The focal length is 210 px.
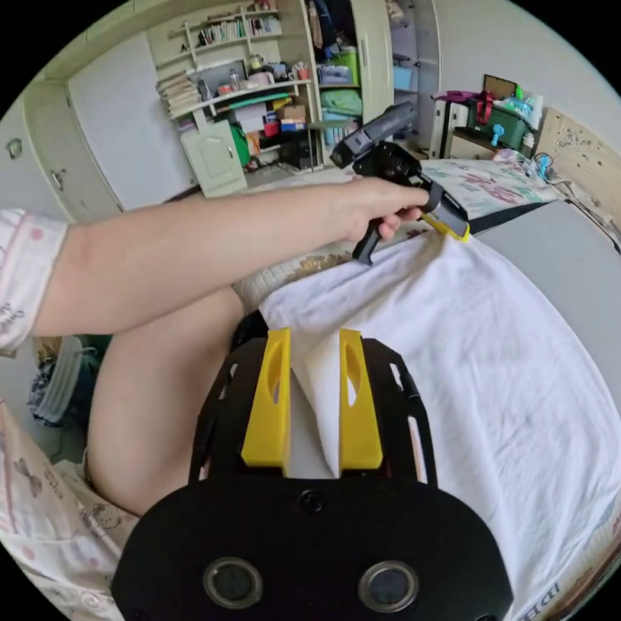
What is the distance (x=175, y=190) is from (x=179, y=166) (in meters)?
0.31

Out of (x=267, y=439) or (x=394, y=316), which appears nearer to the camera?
(x=267, y=439)

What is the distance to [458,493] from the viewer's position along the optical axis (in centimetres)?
12.0

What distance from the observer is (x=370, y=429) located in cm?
6.3

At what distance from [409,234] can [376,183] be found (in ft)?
0.61

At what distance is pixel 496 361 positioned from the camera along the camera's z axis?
0.19 m

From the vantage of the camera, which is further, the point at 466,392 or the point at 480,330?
the point at 480,330

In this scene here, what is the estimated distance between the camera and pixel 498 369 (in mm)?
187

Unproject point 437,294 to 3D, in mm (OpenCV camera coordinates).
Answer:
(172, -25, 263)

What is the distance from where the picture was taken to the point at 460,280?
0.896 feet

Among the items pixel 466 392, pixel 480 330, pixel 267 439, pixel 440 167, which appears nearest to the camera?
pixel 267 439

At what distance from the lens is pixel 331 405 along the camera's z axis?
0.19 m

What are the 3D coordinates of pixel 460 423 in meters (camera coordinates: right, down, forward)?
(0.152, 0.109, 0.164)

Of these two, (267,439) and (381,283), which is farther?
(381,283)

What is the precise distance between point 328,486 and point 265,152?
297.0 cm

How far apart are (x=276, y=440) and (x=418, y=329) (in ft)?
0.74

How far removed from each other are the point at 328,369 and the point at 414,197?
23.4 cm

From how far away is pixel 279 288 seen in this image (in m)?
0.30

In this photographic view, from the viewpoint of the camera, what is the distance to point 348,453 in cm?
5.6

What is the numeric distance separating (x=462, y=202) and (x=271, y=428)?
650 millimetres

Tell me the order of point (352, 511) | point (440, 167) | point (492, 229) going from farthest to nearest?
1. point (440, 167)
2. point (492, 229)
3. point (352, 511)

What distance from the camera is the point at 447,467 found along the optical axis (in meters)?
0.14

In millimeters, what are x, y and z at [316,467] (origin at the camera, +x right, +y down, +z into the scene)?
(5, 147, 168)
